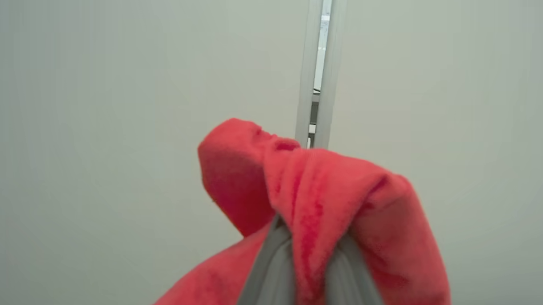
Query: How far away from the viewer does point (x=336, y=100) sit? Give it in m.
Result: 0.666 meters or so.
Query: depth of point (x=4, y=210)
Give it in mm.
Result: Roughly 668 millimeters.
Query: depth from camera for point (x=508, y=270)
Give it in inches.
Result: Depth: 28.3 inches.
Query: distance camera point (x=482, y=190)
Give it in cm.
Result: 69.4 centimeters or so.
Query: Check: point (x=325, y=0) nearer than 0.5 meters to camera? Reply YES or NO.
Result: NO
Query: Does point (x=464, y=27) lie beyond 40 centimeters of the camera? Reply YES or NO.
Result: YES
